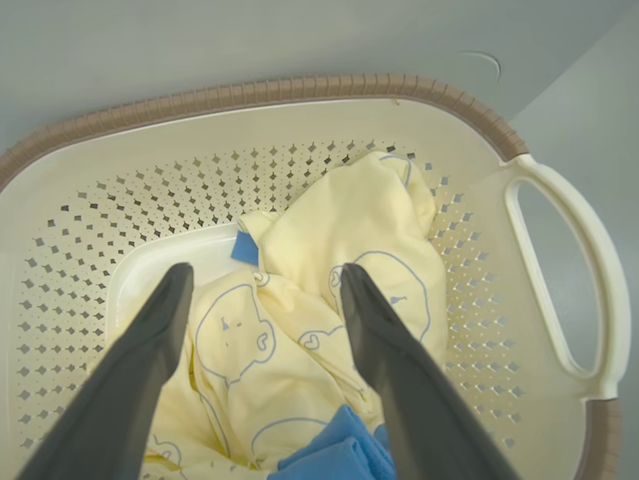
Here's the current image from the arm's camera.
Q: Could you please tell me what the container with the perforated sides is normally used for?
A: It is a basket normally used for holding or carrying laundry.
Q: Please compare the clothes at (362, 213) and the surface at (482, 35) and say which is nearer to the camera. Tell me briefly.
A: The surface at (482, 35).
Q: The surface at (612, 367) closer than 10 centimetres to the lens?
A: No
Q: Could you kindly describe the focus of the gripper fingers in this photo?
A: Blurry and out of focus.
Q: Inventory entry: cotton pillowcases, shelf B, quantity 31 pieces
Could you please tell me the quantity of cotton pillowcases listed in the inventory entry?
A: The entry lists 31 pieces of cotton pillowcases.
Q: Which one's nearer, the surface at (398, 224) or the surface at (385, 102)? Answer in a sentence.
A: The surface at (385, 102) is closest.
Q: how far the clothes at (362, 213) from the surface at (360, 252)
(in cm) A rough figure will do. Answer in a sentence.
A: The distance is about 3 centimetres.
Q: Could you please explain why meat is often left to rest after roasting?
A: Resting lets the juices settle back through the meat so that less is lost when it is cut.
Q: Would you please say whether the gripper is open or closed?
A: The gripper is open, with a clear gap between its two fingers.
